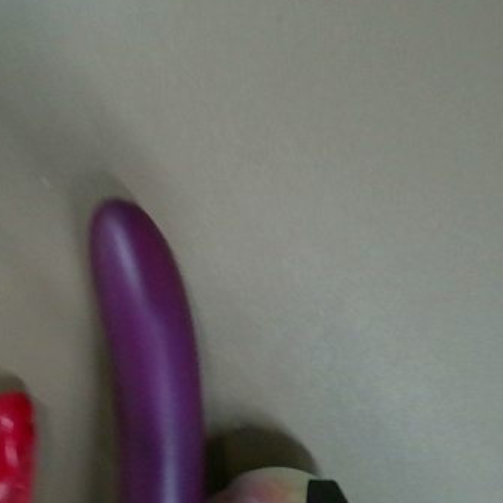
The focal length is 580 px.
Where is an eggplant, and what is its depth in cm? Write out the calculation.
Location: (150, 424)
Opposite edges: (116, 426), (204, 421)
Apparent size = √((204 - 116)² + (426 - 421)²) = 88 px
Real size ≈ 3.6 cm
Depth = focal length × real size / apparent size = 580 × 3.6 / 88 = 23.7 cm
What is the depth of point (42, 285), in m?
0.263
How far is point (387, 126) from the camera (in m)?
0.250
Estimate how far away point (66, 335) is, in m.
0.270
